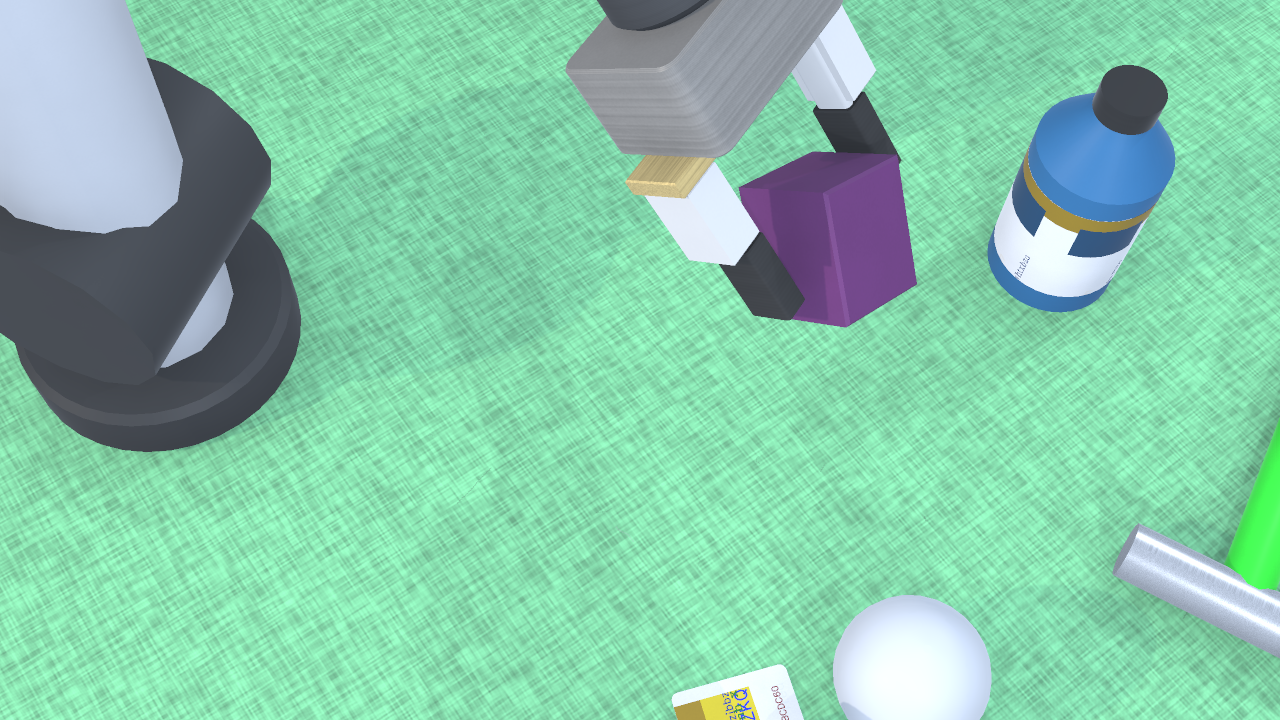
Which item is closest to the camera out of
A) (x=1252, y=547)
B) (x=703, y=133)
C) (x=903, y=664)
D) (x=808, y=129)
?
(x=703, y=133)

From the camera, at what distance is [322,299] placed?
0.738 metres

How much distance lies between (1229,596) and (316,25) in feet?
1.875

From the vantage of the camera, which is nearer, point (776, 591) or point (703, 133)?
point (703, 133)

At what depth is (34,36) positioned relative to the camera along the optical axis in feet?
1.594

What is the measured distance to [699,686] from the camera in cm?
64.3

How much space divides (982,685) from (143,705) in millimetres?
362

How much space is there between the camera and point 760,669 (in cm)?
64.8

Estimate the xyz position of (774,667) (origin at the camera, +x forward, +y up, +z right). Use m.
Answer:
(0.648, -0.139, 0.061)

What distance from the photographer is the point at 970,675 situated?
58.8 centimetres

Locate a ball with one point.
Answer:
(911, 663)

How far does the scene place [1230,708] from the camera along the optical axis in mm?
647

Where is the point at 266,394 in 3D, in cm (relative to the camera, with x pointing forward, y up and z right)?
(69.9, -1.7, -18.2)

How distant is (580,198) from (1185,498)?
34.3cm

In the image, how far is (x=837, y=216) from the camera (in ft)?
1.435

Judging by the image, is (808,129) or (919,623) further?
(808,129)

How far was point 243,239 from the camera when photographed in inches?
28.04

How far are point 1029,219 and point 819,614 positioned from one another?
219 mm
